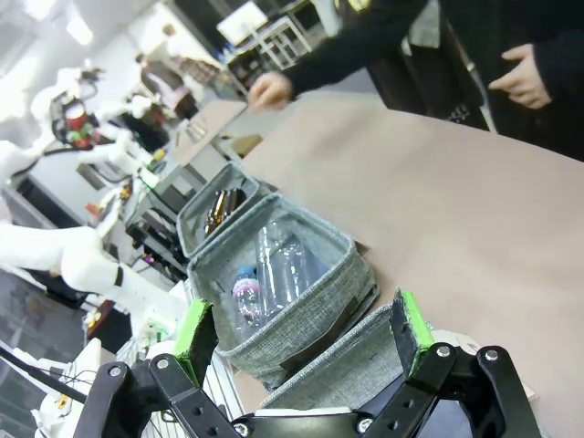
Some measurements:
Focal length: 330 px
closer one? the spot at (x=422, y=111) / the spot at (x=65, y=276)

spot at (x=65, y=276)

closer one? the spot at (x=334, y=337) / the spot at (x=44, y=367)

spot at (x=334, y=337)

closer one? the spot at (x=41, y=73) / the spot at (x=246, y=73)

spot at (x=41, y=73)

camera to the spot at (x=195, y=97) distance pls
Measure in cm.

432.9

